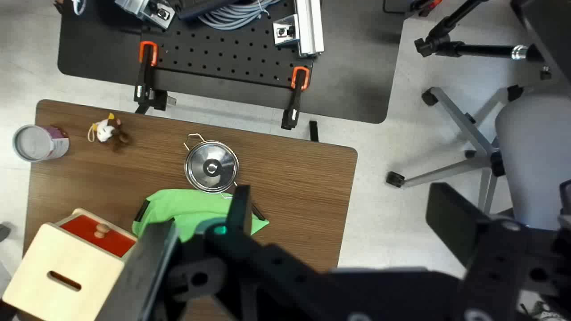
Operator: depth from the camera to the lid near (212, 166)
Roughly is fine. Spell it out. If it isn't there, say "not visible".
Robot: Sixty-four centimetres.
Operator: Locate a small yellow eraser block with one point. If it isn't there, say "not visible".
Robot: not visible
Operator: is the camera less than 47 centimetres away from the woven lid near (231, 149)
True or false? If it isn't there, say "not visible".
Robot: not visible
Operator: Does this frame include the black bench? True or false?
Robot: True.
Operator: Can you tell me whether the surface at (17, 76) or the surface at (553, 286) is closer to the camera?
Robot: The surface at (553, 286).
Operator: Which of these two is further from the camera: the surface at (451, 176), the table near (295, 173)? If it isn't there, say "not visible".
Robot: The surface at (451, 176).
